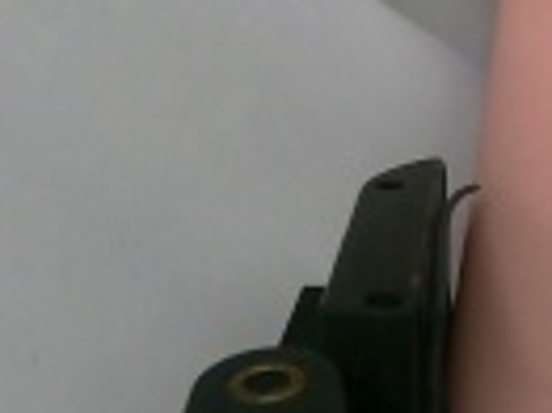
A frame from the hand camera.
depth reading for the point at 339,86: 13.8 centimetres
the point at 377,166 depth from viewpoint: 13.0 centimetres
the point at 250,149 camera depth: 13.5 centimetres
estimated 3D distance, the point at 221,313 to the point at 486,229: 4.4 centimetres
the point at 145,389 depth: 11.8 centimetres
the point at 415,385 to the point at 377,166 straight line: 6.4 centimetres
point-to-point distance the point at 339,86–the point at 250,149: 1.6 centimetres
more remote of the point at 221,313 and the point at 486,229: the point at 221,313
